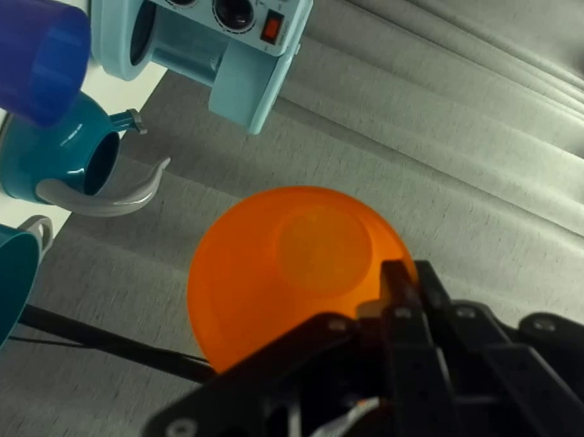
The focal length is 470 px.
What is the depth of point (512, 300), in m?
1.294
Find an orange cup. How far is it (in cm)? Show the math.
Location: (294, 250)
Opposite edges: (188, 303), (387, 223)
Size in the image = √((387 − 188)² + (303 − 223)²) = 214 px
Physical size ≈ 8.0 cm
Depth = focal length × physical size / size in the image = 470 × 8.0 / 214 = 17.6 cm
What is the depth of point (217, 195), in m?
1.097
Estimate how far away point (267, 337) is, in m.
0.170
